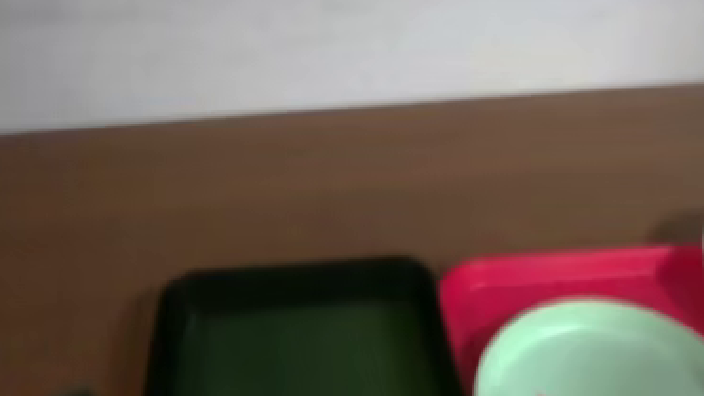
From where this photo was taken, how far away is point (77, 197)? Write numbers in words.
twenty-three inches
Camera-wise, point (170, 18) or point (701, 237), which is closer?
point (701, 237)
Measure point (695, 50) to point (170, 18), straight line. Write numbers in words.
twenty-four inches
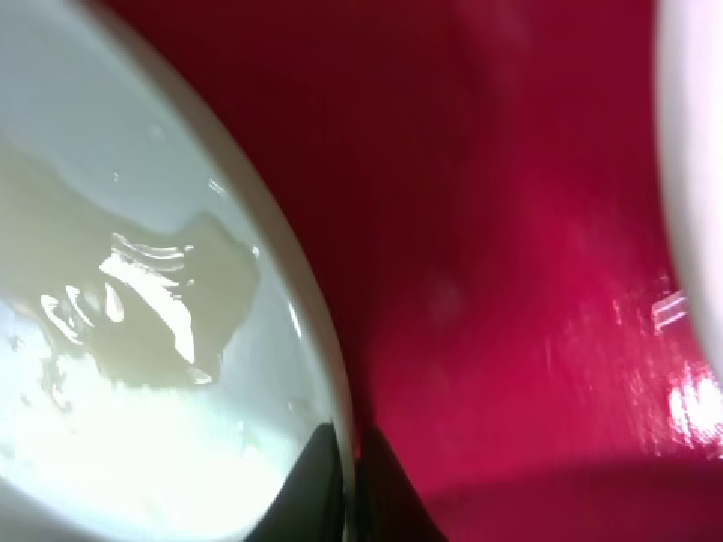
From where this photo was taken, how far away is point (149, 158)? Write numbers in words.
three inches
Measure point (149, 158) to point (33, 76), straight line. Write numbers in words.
one inch
